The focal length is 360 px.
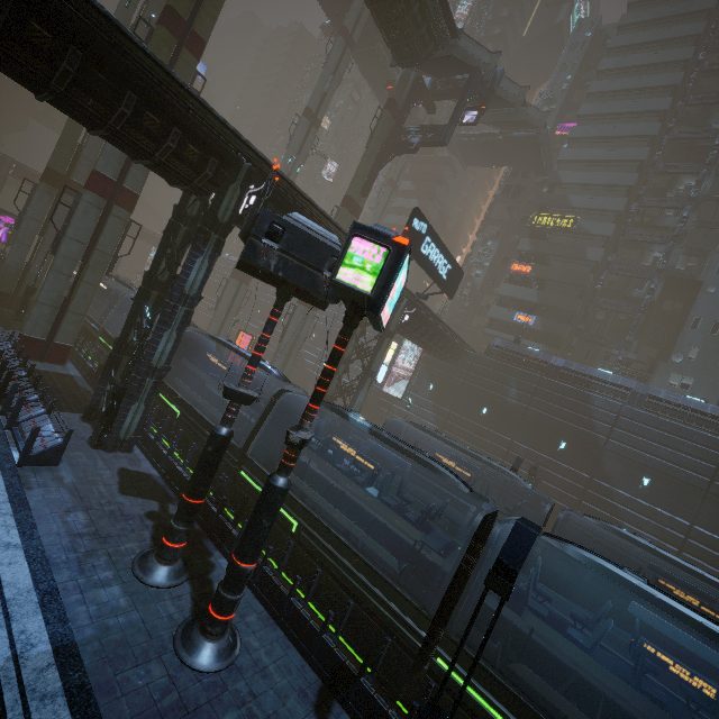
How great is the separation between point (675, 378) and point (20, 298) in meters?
56.5

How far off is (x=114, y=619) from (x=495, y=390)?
30.5 meters

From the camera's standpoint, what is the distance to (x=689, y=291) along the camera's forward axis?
39.0 m

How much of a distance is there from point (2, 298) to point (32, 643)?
27.5m

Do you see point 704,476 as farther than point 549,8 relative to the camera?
No

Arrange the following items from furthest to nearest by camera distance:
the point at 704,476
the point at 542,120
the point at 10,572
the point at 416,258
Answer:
the point at 542,120 → the point at 704,476 → the point at 416,258 → the point at 10,572

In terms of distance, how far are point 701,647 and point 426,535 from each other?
20.2ft

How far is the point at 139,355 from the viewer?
13617 mm

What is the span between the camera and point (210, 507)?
11.5 metres

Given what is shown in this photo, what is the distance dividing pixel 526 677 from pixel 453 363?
94.9 ft

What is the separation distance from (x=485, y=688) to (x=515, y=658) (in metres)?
1.92

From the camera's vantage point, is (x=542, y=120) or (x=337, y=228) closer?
(x=337, y=228)

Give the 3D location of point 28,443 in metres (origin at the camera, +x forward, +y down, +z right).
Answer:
(10.57, 2.46, -9.73)

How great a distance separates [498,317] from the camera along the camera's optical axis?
1715 inches

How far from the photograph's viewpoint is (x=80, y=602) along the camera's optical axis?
748 centimetres

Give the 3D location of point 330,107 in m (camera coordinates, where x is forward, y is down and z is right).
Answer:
(76.94, -53.98, -6.13)

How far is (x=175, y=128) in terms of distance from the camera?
11.1m

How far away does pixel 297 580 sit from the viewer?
910 centimetres

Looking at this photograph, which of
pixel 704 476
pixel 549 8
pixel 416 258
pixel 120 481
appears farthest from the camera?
pixel 549 8

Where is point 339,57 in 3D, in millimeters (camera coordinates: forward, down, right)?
(37281, -31281, -2039)

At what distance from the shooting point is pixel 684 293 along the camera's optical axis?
3981cm

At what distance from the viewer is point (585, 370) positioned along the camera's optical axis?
29.6m

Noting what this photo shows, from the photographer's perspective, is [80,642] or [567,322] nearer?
[80,642]
